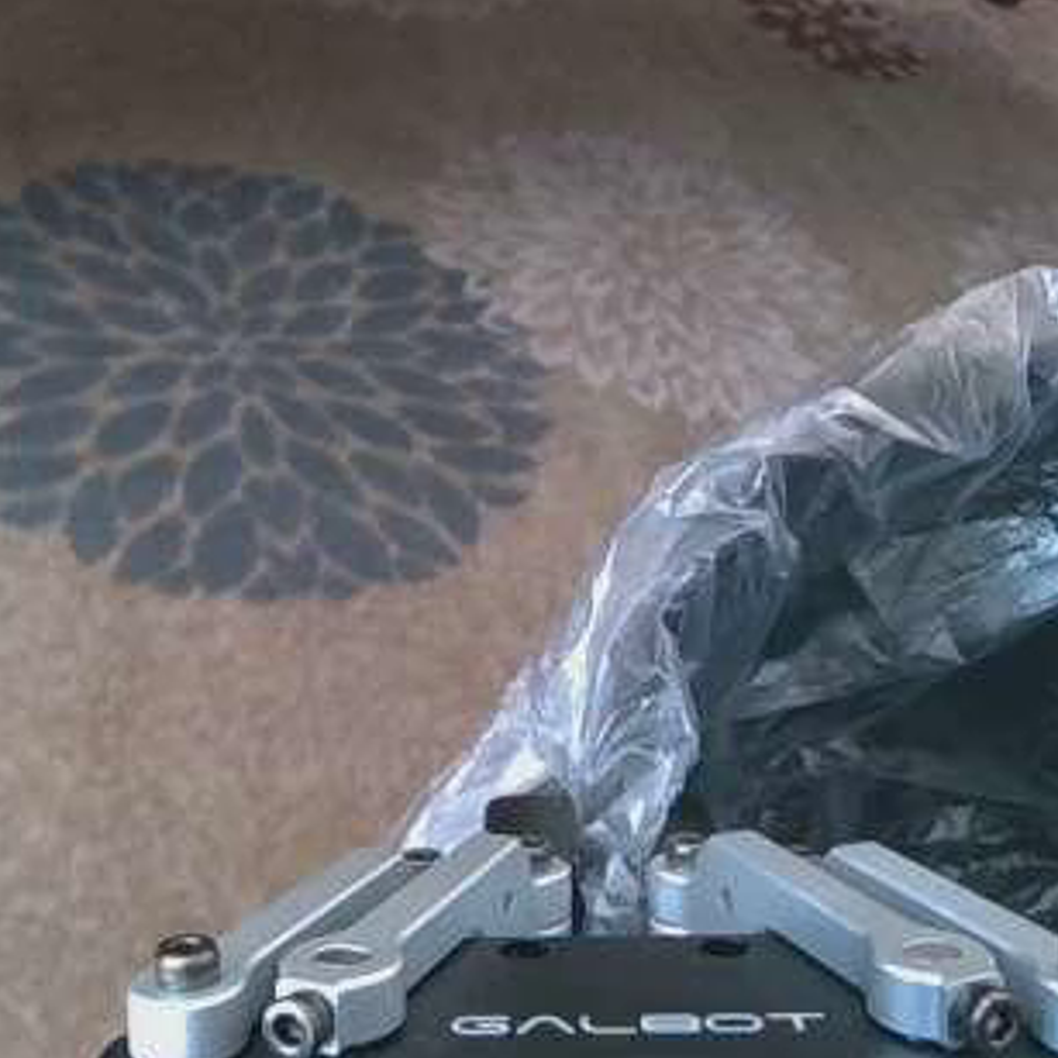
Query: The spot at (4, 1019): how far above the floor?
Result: 0.0 centimeters
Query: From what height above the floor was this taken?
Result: 52.5 centimeters
